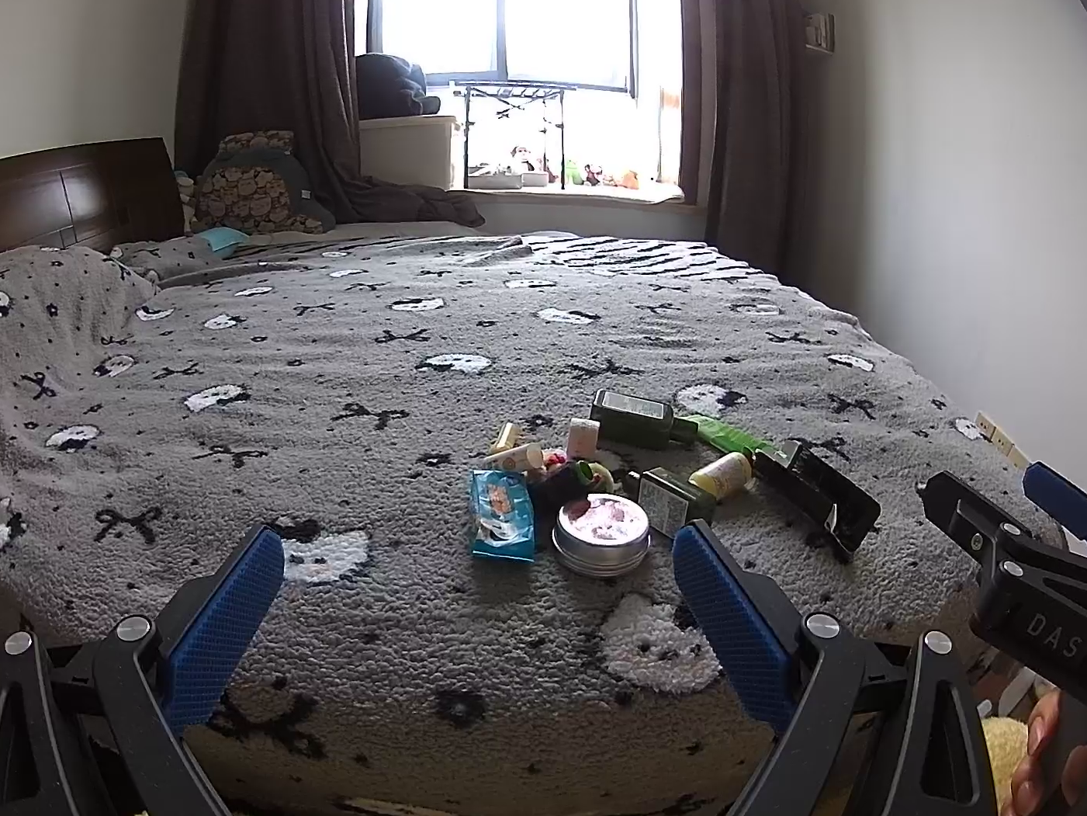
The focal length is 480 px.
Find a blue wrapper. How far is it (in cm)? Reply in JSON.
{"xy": [502, 515], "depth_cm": 33.4}
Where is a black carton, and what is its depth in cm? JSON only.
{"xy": [818, 498], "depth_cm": 29.6}
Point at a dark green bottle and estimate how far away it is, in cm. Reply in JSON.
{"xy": [636, 421], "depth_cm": 42.9}
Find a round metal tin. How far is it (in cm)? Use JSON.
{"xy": [600, 532], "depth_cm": 29.8}
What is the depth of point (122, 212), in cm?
116.4
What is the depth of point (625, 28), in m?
1.953
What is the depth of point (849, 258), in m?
1.380
